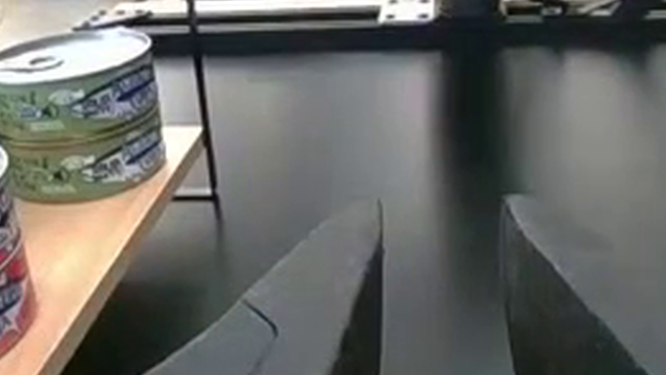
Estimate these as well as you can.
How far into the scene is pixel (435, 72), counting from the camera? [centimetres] Around 67.4 cm.
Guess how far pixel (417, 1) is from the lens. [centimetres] 79.4 cm.
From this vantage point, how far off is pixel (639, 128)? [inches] Around 21.6 in.
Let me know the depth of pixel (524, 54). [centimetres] Close to 69.6 cm.
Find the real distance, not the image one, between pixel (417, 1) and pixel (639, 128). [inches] About 12.2 in apart.
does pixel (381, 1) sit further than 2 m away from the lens No
